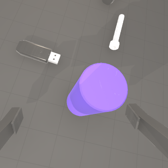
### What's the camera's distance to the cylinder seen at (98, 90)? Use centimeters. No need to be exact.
8cm

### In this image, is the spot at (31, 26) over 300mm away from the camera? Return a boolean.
false

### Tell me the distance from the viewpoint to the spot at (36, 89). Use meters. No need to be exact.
0.15m

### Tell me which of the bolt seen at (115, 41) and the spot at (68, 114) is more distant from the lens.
the bolt seen at (115, 41)

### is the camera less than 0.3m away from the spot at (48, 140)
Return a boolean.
true

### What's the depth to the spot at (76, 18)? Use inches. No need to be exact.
7in

